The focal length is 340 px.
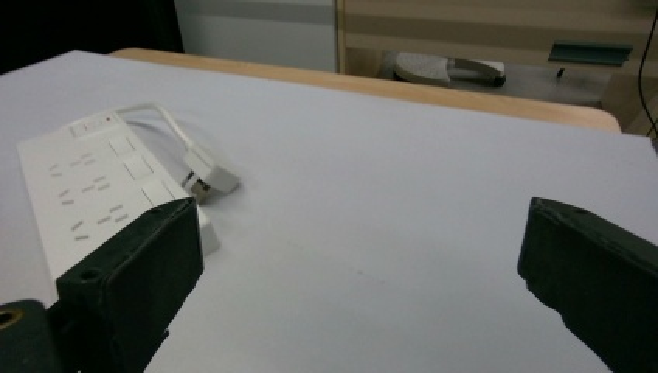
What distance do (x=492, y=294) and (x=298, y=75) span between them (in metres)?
0.413

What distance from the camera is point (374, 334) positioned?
173 mm

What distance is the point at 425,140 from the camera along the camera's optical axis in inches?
12.42

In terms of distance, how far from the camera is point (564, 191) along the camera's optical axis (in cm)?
25.2

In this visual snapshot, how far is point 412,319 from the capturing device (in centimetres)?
17.8

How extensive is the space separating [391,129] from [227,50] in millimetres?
1540

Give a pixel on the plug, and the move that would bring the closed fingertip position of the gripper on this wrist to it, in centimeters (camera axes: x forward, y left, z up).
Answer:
(208,176), offset (12.9, 9.5, 1.4)

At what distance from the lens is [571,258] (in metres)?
0.074

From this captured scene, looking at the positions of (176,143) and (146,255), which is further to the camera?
(176,143)

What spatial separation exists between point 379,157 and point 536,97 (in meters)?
1.789

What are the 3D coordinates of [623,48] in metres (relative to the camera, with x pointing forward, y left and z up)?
(1.120, -0.983, 0.458)

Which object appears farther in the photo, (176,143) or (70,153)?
(176,143)

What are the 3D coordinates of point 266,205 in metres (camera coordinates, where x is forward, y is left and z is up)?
(0.255, 0.047, -0.015)

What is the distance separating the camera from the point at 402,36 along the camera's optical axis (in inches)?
54.37

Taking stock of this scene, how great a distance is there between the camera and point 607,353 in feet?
0.220

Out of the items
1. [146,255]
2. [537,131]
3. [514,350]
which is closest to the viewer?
[146,255]

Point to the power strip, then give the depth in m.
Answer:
(93, 193), 0.235 m

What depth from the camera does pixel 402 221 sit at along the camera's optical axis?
0.773 feet

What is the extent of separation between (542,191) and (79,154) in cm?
36.8
